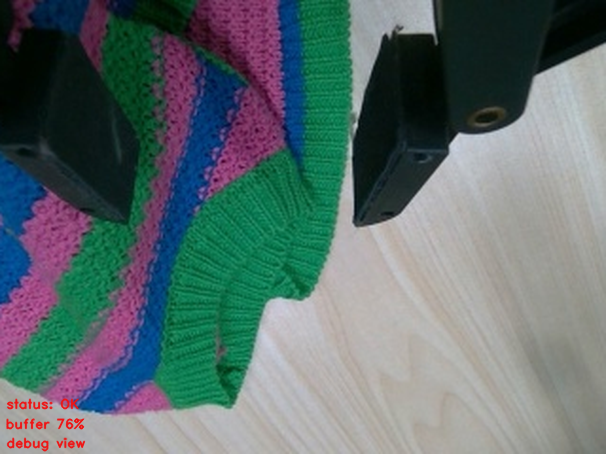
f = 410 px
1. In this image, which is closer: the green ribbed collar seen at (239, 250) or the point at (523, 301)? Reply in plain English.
In the depth comparison of the green ribbed collar seen at (239, 250) and the point at (523, 301), the closer one is the green ribbed collar seen at (239, 250).
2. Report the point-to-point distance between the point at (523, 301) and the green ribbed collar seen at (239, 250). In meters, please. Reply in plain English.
distance from the point at (523, 301) to the green ribbed collar seen at (239, 250) is roughly 0.134 m
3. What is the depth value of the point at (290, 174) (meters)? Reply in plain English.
From the lens, the point at (290, 174) is about 0.139 m away.
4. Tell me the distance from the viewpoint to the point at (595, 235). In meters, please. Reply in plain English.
The point at (595, 235) appears at a camera distance of 0.182 m.
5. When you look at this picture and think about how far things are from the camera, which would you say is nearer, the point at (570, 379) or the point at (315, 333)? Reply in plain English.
When the point at (570, 379) and the point at (315, 333) are compared by distance to the camera, the closer is the point at (315, 333).
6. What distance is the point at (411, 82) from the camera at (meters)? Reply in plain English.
By my estimate, the point at (411, 82) is 0.070 m from the camera.
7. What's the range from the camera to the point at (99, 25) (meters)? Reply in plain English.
Looking through the camera, the point at (99, 25) is about 0.087 m away.
